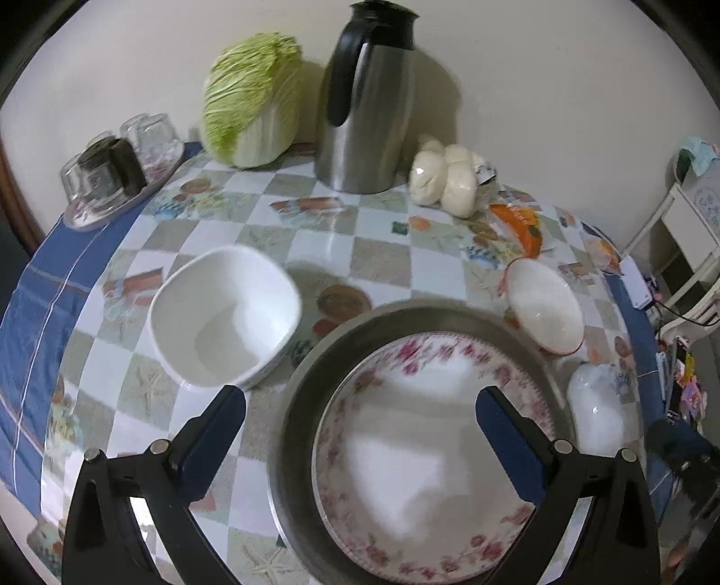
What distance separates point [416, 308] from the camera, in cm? 20.5 cm
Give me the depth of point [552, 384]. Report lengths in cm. 18.4 cm
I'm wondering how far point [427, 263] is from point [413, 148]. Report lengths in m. 0.230 m
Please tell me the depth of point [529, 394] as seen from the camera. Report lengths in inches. 7.1 in
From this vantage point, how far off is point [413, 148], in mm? 392 mm
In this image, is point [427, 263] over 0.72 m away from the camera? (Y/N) N
